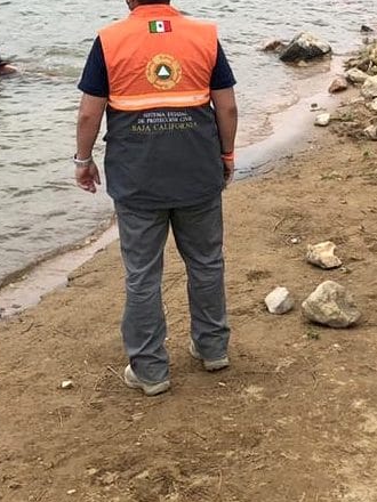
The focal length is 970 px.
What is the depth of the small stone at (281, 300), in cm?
619.5
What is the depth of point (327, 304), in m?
5.820
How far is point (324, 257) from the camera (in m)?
6.934
